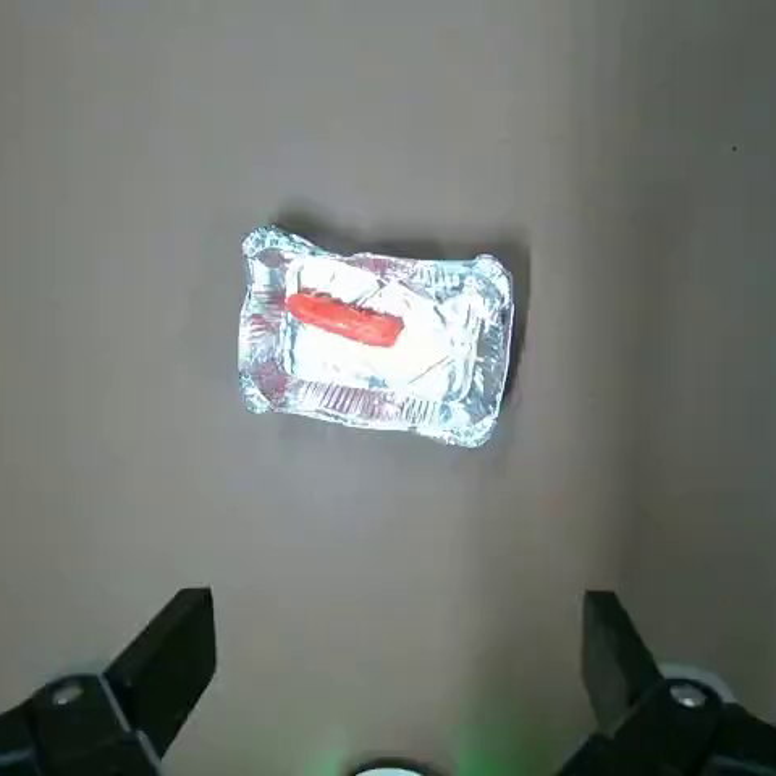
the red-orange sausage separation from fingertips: 39.8 cm
